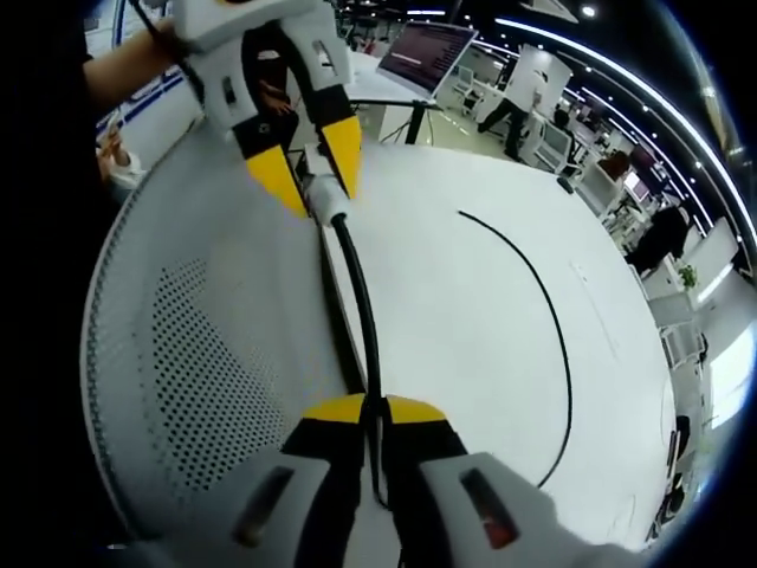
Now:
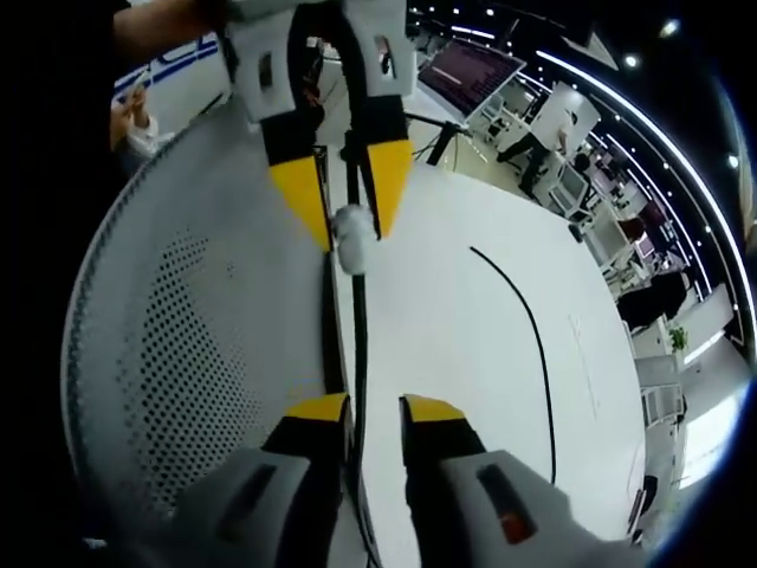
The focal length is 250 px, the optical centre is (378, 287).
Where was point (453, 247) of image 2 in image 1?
[442, 215]
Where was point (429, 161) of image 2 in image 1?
[407, 141]
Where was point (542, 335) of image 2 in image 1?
[545, 284]
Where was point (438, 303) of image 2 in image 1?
[434, 267]
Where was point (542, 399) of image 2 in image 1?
[557, 346]
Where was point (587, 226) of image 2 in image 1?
[577, 179]
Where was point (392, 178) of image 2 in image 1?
[347, 142]
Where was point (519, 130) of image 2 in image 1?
[494, 98]
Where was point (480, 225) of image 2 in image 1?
[465, 190]
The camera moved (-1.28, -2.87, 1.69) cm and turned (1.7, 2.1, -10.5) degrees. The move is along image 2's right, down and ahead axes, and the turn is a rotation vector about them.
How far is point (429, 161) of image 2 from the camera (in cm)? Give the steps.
Same point in image 1: (407, 141)
Lens distortion: too large to triangulate
Estimated depth: about 73.5 cm
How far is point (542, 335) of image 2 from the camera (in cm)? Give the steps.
Same point in image 1: (545, 284)
Lens distortion: too large to triangulate
Estimated depth: about 41.9 cm
